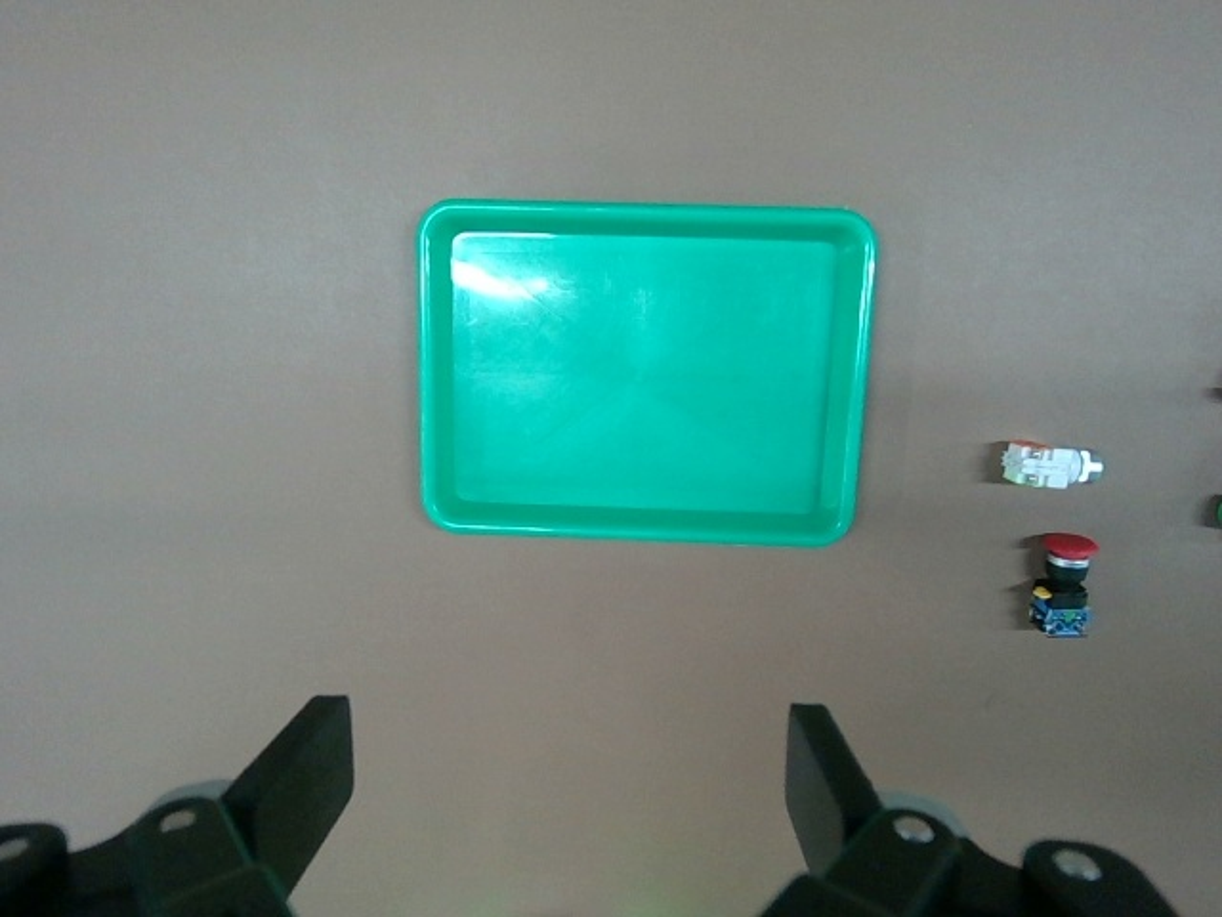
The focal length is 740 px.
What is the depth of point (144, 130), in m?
0.556
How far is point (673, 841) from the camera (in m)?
0.660
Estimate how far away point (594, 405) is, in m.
0.585
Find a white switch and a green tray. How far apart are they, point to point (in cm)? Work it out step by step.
White switch: pixel (1041, 465), depth ≈ 55.1 cm
Green tray: pixel (443, 365), depth ≈ 57.5 cm
Gap in the image plane ≈ 45.9 cm
Depth gap = 57.5 - 55.1 = 2.4 cm
Distance = √(gap in the image plane² + depth gap²) = √(45.9² + 2.4²) = 46.0 cm
